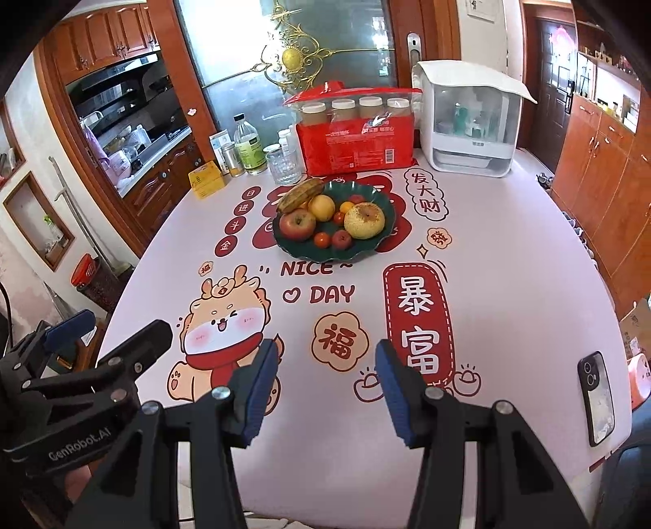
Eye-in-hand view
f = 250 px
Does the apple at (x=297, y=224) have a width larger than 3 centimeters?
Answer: Yes.
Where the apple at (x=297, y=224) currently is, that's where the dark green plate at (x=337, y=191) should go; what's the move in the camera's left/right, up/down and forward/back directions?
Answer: 7.8 centimeters to the left, 9.9 centimeters down, 10.0 centimeters back.
